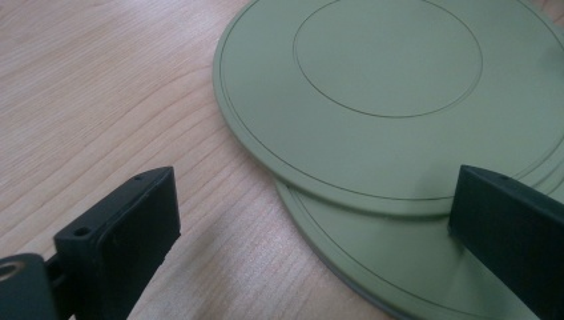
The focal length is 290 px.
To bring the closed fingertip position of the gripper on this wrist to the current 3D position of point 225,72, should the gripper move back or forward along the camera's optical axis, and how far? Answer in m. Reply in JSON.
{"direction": "forward", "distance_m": 0.021}

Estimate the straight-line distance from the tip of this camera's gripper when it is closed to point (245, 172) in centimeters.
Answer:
2.7

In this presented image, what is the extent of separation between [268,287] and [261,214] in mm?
27

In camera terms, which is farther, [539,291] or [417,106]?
[417,106]

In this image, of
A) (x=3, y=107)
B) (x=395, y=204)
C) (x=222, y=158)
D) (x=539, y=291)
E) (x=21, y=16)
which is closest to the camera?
(x=539, y=291)

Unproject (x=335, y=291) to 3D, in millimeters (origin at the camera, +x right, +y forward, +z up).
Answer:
(18, 99, -45)

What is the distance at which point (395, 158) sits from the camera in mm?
107

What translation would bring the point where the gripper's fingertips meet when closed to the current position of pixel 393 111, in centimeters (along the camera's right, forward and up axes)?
(3.5, 0.3, 2.7)

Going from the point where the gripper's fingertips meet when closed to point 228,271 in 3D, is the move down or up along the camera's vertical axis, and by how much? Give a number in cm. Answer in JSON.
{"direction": "down", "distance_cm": 3.3}

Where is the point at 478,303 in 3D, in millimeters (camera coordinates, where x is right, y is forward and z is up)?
(59, 86, -43)

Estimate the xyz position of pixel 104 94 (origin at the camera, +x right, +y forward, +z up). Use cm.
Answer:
(-9.3, 15.0, 3.5)

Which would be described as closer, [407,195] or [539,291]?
[539,291]

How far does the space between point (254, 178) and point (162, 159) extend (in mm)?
43

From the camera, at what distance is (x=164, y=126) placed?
0.137 m

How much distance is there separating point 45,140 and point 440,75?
0.606ft

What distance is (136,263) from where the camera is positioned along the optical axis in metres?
0.066

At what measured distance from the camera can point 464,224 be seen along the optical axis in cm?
8.0

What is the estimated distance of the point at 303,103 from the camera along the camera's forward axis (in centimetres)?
12.2

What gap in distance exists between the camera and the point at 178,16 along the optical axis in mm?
178

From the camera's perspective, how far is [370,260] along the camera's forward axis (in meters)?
0.094

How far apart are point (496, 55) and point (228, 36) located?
0.415ft

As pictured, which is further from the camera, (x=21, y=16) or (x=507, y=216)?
(x=21, y=16)

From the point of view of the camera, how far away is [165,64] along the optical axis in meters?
0.158

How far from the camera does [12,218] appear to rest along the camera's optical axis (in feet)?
0.390

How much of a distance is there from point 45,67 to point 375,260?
0.650 ft

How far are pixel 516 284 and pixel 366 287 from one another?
0.128 feet

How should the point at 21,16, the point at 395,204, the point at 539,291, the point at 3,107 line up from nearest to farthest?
1. the point at 539,291
2. the point at 395,204
3. the point at 3,107
4. the point at 21,16
